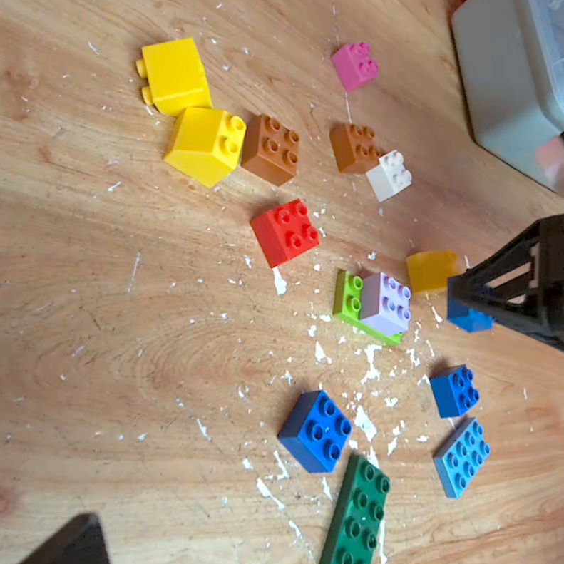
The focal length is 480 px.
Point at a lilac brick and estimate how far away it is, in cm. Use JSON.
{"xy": [384, 311], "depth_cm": 33.5}
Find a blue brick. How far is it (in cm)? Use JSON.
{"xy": [313, 436], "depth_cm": 26.9}
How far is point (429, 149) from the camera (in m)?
0.503
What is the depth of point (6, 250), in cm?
20.8
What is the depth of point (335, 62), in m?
0.418
